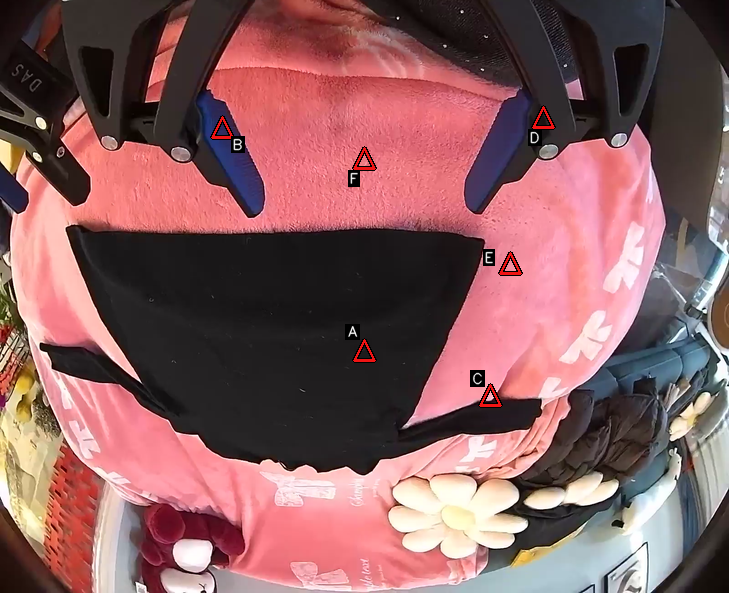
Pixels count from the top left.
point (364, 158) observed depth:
6.8in
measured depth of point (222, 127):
2.7in
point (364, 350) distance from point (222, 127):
8.6in
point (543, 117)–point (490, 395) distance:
17.4in
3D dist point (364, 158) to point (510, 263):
6.2in
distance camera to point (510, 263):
9.0in
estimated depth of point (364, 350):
10.0in
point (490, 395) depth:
15.7in
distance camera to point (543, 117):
2.0in
